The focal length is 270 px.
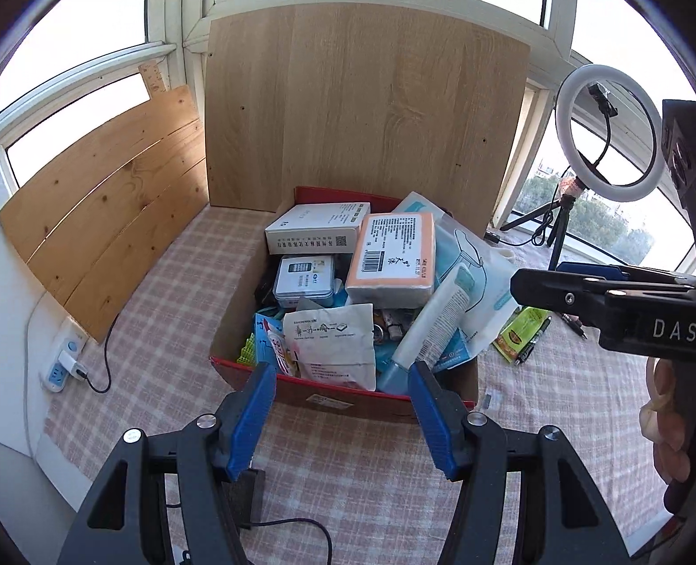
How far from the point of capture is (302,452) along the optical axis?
0.243m

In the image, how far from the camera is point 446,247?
0.303 m

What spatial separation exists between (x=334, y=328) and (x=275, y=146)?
35.6 cm

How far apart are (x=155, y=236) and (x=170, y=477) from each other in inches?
15.35

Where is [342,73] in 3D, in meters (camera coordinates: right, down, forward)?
(-0.006, -0.326, 0.332)

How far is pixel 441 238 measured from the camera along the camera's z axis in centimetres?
31.2

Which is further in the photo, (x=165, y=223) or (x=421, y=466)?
(x=165, y=223)

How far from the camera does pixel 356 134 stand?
39.0cm

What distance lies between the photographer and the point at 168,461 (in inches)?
2.12

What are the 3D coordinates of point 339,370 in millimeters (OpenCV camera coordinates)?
(-7, 76, 226)

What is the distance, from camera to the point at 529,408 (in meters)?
0.281

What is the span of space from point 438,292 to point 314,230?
0.158 metres

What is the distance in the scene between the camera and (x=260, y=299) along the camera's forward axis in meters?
0.324

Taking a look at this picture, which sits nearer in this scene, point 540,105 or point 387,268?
point 387,268

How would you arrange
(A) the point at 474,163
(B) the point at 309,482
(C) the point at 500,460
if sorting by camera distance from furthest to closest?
(A) the point at 474,163, (B) the point at 309,482, (C) the point at 500,460

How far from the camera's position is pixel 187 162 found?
442 mm

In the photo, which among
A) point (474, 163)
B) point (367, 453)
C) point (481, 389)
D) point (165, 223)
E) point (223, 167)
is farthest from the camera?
point (223, 167)

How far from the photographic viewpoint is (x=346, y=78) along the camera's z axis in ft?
1.104

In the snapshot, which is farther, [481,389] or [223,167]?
[223,167]

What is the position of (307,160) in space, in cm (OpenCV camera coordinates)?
(-6.8, -21.0, 43.0)

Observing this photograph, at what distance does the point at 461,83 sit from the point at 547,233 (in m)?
0.434

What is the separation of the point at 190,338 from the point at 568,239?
33.12 inches

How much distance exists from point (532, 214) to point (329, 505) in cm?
59.6
